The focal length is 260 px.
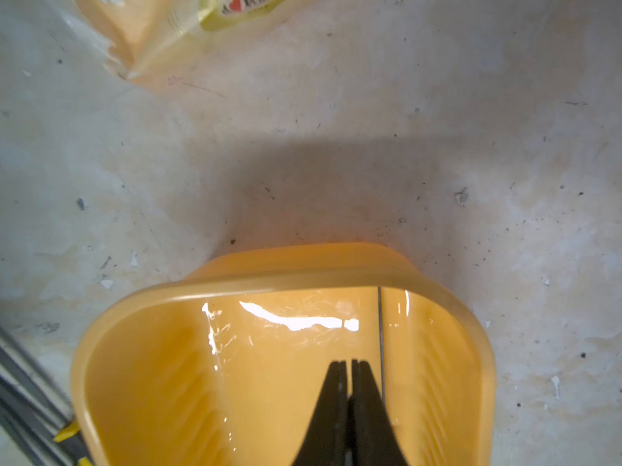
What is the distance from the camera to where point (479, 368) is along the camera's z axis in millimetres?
96

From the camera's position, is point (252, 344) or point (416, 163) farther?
point (252, 344)

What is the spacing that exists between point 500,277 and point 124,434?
8.19 inches

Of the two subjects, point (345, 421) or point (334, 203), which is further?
point (334, 203)

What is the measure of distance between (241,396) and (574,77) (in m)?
0.265

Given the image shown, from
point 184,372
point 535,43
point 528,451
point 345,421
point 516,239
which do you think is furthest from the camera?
point 528,451

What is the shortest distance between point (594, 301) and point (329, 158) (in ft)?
0.620

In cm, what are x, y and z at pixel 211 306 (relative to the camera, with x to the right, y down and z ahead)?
(-6.0, 4.2, 17.0)

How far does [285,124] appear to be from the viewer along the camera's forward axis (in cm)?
13.9

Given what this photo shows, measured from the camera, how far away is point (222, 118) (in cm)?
14.2

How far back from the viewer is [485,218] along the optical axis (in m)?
0.142

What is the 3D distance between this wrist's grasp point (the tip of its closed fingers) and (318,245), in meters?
0.071

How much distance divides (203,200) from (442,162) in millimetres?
135

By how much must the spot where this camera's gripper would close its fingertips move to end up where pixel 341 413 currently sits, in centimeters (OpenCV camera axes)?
(-0.3, -0.3, -2.4)

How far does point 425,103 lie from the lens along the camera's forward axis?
13.0 centimetres

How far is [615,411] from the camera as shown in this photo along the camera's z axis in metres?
0.169

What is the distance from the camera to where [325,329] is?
0.168 metres

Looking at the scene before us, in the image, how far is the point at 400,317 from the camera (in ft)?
0.527

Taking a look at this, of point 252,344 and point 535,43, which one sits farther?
point 252,344

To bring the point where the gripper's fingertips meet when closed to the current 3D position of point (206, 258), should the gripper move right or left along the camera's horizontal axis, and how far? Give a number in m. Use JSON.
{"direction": "left", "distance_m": 0.073}

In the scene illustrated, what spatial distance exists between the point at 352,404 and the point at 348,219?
9.3cm

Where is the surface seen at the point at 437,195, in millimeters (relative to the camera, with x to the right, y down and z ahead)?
(73, -20, 141)

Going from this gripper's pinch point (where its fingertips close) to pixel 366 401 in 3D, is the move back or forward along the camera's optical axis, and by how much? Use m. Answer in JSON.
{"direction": "back", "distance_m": 0.028}

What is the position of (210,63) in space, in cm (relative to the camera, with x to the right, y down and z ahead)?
(-4.9, -7.9, 13.5)

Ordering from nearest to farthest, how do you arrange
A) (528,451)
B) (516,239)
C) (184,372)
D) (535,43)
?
(535,43)
(516,239)
(184,372)
(528,451)

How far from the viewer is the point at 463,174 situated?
0.137 metres

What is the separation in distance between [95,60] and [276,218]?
113mm
